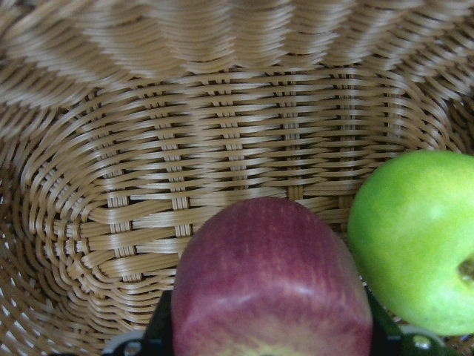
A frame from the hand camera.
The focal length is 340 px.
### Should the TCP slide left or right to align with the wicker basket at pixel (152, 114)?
Left

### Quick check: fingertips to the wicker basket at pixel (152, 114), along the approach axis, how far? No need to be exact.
2 cm

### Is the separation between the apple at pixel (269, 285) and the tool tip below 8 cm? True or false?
True

